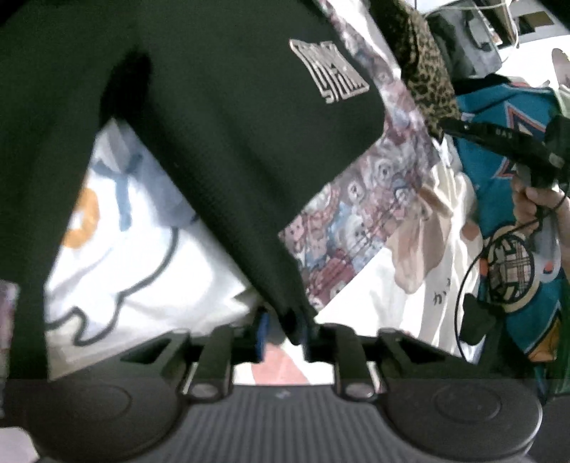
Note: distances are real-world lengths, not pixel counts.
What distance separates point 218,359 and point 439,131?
1.382ft

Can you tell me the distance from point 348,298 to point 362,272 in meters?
0.026

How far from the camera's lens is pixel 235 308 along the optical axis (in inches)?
5.29

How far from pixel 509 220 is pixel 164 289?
583 mm

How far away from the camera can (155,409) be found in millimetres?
47

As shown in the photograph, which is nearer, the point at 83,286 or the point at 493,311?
the point at 83,286

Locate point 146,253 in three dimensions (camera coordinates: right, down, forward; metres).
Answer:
(-0.064, 0.004, 0.113)

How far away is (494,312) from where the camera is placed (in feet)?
1.227

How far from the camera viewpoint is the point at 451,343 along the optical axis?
311 millimetres

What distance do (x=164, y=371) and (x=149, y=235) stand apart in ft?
0.229

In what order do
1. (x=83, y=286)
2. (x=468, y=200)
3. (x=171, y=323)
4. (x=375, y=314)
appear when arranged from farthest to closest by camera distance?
(x=468, y=200) > (x=375, y=314) > (x=171, y=323) > (x=83, y=286)

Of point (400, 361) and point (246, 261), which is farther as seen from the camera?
point (246, 261)

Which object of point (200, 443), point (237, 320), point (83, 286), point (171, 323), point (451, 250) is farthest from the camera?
point (451, 250)

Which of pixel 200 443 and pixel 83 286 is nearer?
pixel 200 443

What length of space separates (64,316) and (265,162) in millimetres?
129

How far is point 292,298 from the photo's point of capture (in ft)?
0.449

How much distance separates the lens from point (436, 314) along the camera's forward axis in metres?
0.316

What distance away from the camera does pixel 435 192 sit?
324 millimetres

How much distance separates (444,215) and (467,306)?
17.1 cm

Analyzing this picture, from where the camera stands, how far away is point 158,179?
0.376 feet

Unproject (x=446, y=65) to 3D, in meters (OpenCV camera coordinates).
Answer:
(0.375, -0.413, 0.410)

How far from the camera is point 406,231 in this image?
0.271 meters

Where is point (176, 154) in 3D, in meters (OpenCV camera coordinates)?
(-0.046, -0.039, 0.103)
